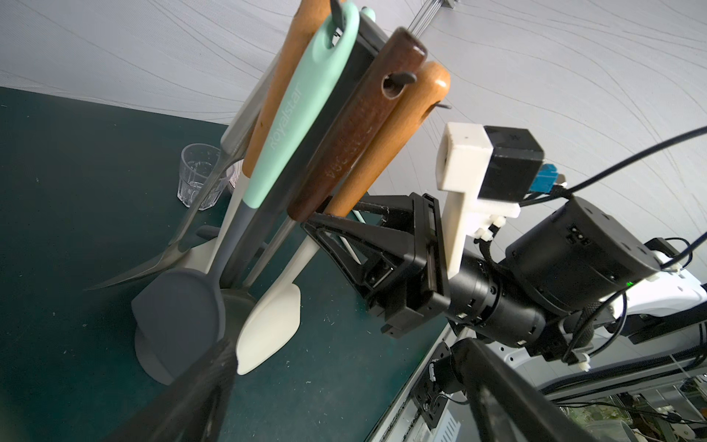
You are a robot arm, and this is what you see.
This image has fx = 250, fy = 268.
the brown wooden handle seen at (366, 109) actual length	109 mm
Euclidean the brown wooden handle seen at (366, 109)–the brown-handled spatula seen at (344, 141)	18 mm
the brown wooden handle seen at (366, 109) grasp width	19 mm
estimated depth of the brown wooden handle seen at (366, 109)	113 mm
